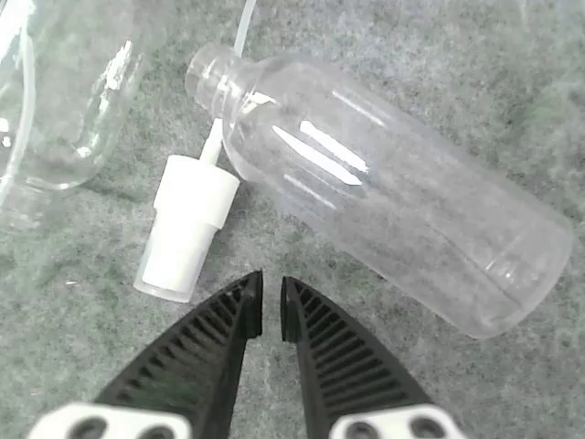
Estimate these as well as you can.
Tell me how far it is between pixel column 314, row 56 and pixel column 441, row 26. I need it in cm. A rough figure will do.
Close to 5 cm.
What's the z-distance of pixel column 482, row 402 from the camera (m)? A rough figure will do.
I'd say 0.14 m.
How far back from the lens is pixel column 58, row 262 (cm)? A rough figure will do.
Maybe 14 cm.
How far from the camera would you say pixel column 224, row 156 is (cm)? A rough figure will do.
Pixel column 224, row 156 sits about 15 cm away.
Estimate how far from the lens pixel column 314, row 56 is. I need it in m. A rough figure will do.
Approximately 0.15 m.
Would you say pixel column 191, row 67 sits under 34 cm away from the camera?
yes
